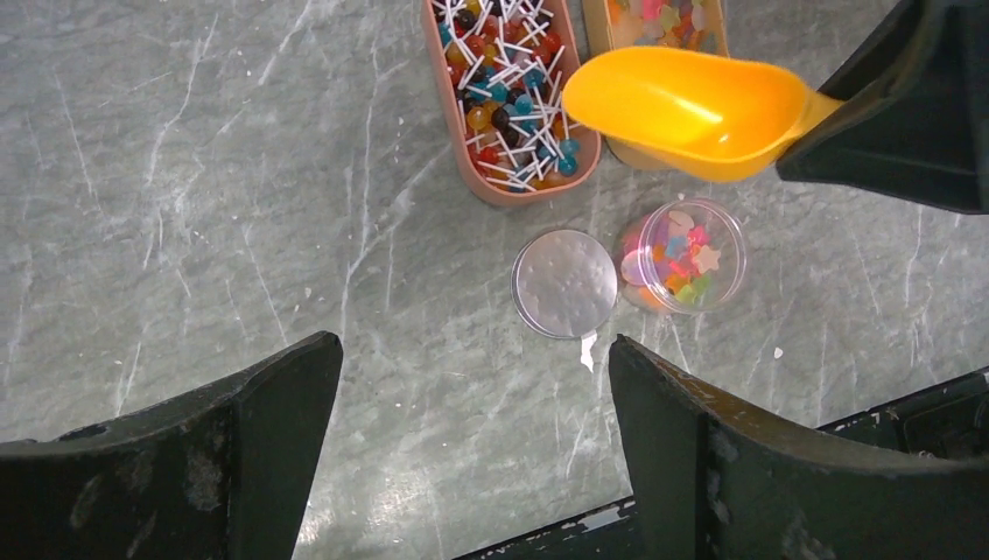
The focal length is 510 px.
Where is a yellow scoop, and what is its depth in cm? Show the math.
Location: (712, 111)
Edge pixels: (563, 93), (805, 133)
Apparent span = √((805 - 563)² + (133 - 93)²) = 245 px
True span ≈ 11.8 cm
Depth = focal length · true span / apparent span = 510 · 11.8 / 245 = 24.6 cm
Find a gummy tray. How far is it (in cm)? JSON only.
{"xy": [489, 193], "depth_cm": 35.7}
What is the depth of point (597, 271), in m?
0.39
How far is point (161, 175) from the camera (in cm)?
34.1
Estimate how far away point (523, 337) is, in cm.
38.7
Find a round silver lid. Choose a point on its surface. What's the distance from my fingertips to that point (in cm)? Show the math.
Where the fingertips would meet: at (472, 342), depth ≈ 14.9 cm
Round silver lid: at (565, 279), depth ≈ 38.7 cm
Forward = object depth - fingertip depth = 38.7 - 14.9 = 23.8 cm
Right of the fingertips ≈ 6.1 cm
Down from the fingertips ≈ -2.0 cm
Distance = √(forward² + right² + down²) = √(23.8² + 6.1² + (-2.0)²) = 24.7 cm
